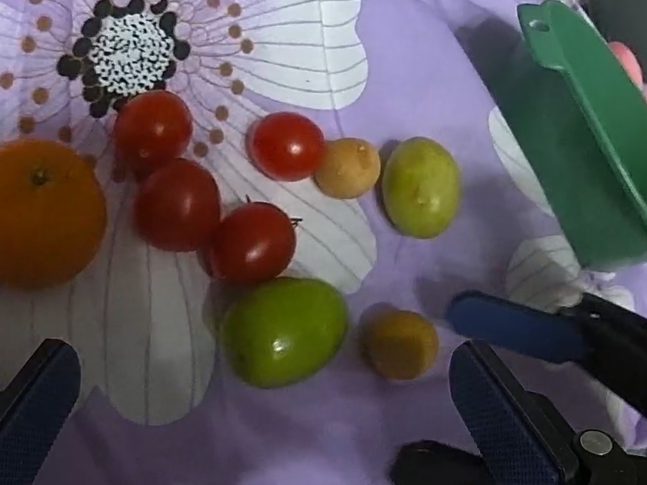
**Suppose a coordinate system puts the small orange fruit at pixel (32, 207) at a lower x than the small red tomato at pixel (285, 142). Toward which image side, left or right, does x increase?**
Right

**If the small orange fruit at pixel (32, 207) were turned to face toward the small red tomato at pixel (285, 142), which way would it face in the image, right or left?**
Right

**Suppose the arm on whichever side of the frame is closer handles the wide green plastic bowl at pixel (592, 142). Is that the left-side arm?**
No

